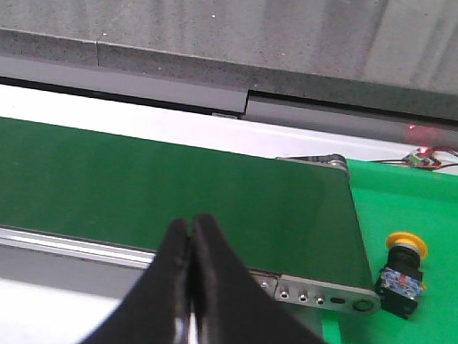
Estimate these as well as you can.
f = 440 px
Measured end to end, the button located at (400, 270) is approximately 8.1 centimetres.
